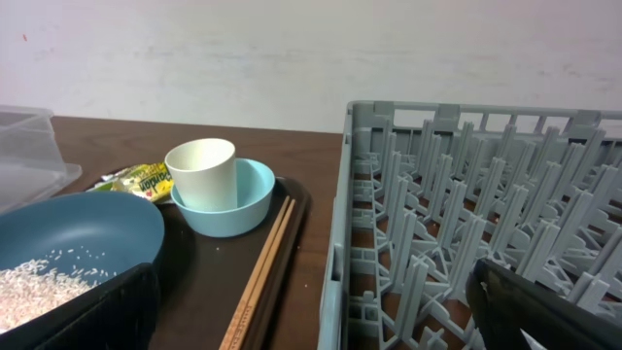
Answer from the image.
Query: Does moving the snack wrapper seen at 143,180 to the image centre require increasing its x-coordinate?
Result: yes
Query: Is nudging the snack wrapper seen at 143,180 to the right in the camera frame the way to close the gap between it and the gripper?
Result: yes
